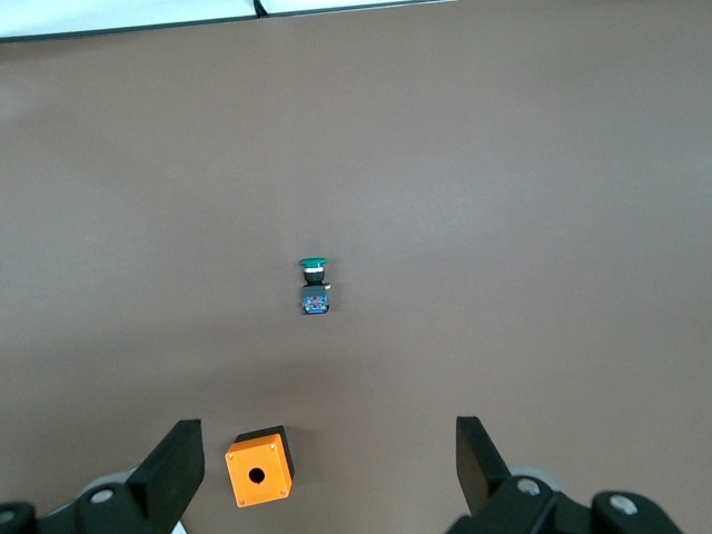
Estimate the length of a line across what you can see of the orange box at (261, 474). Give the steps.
Actual size ≈ 9.6 cm
Endpoints: (252, 432), (268, 501)
Size in pixels = sqrt((268 - 252)^2 + (501 - 432)^2) = 71 px
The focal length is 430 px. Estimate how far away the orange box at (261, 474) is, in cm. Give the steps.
Depth = focal length * actual size / size in pixels = 430 * 9.6 / 71 = 58.1 cm
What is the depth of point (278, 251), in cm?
63.5
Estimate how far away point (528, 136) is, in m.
0.63
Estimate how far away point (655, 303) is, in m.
0.64
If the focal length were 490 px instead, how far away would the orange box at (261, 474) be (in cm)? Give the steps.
Depth = focal length * actual size / size in pixels = 490 * 9.6 / 71 = 66.3 cm
